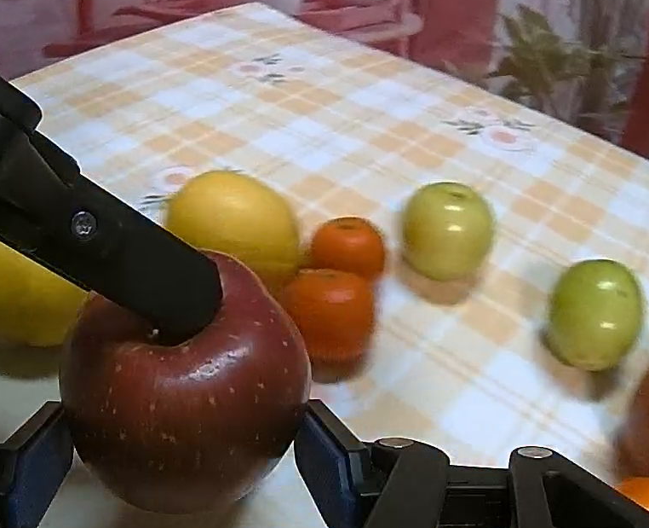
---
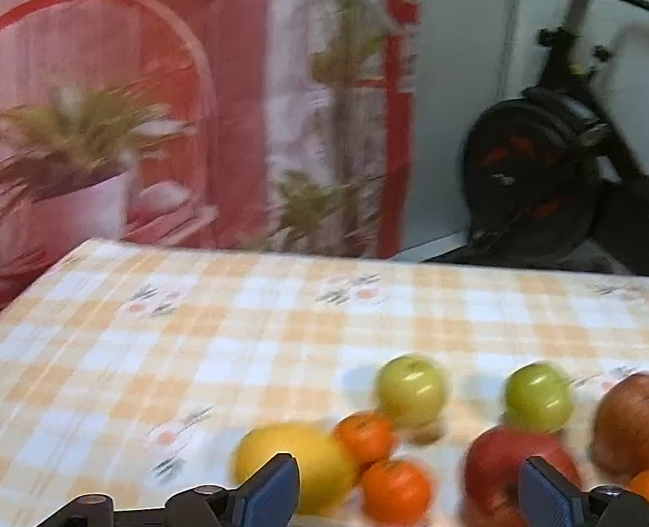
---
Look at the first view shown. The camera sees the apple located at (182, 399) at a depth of 0.11 m.
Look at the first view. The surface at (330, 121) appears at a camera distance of 0.44 m.
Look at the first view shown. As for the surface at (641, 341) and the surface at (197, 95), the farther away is the surface at (197, 95).
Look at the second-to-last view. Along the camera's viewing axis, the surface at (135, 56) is 0.53 m out.
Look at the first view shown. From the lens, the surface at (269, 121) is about 0.43 m away.
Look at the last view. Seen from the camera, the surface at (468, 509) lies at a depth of 0.24 m.
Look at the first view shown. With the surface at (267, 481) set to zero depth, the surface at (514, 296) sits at 0.09 m.
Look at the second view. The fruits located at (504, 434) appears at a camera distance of 0.25 m.
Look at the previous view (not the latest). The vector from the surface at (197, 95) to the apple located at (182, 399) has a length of 0.39 m.
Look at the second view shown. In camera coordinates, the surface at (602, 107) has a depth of 1.17 m.
